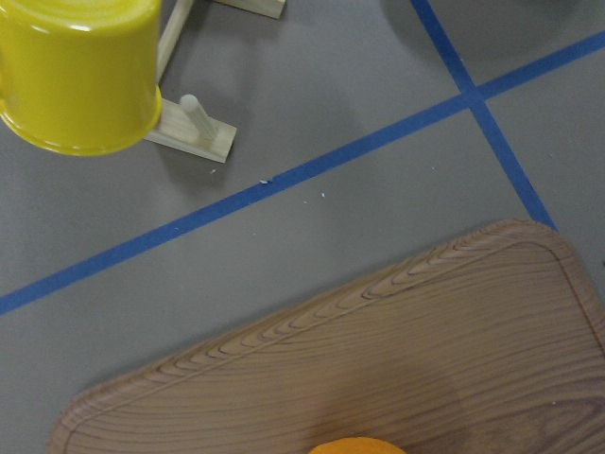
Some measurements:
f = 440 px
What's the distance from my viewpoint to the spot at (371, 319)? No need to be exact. 230 mm
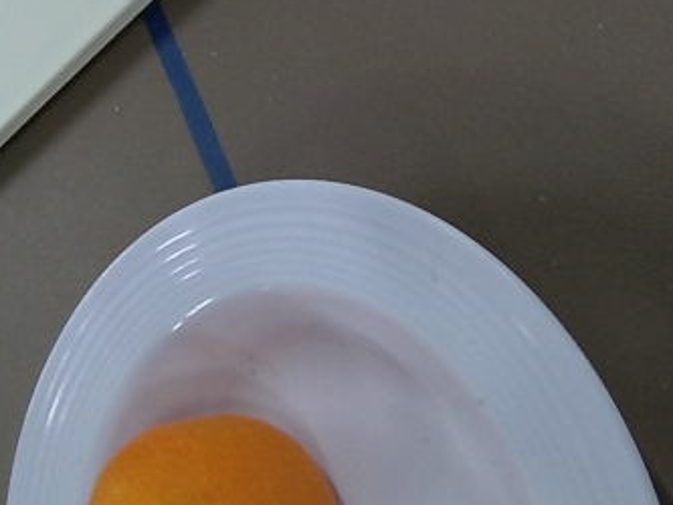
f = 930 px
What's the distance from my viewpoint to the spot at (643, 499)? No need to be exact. 203 mm
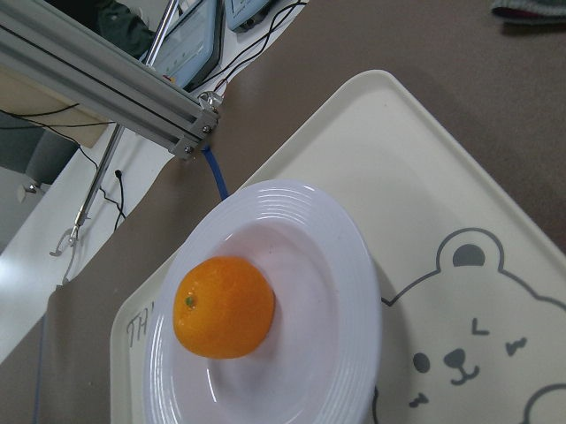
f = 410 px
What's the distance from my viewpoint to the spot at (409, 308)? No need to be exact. 221 mm
